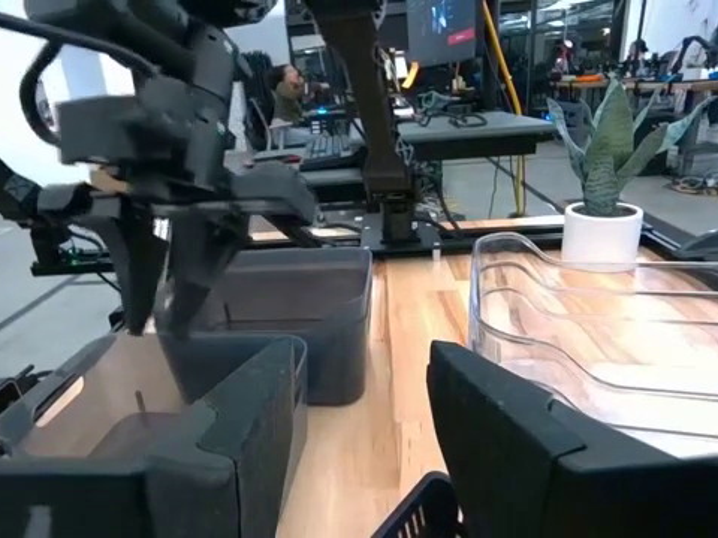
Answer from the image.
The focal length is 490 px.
Compare the single basket located at (145, 404) with the spot at pixel (452, 360): which one is closer to the camera? Answer: It's the spot at pixel (452, 360).
In terms of depth, which comes first from the camera: the spot at pixel (618, 60) or the spot at pixel (376, 160)? Answer: I'd say the spot at pixel (376, 160).
Camera distance of the spot at pixel (353, 474), in centimetres? Answer: Roughly 36.2 centimetres from the viewpoint.
Compute the depth of the spot at pixel (163, 247) in camera coordinates. In centimetres, please. Answer: The depth is 31.4 centimetres.
Estimate how far the single basket located at (145, 404) lies from the spot at pixel (157, 189) in the physical scene. In centimetres, please. Answer: I'd say 25.0 centimetres.
What's the distance from my viewpoint to the spot at pixel (482, 144), in centimetres? Answer: Roughly 112.3 centimetres from the viewpoint.
Checking: how far is the spot at pixel (157, 189) from my camera right now, in centimetres? Answer: Estimated at 28.0 centimetres.
The spot at pixel (452, 360) from the spot at pixel (482, 144), distance, in centimetres? Answer: Just about 110.3 centimetres.
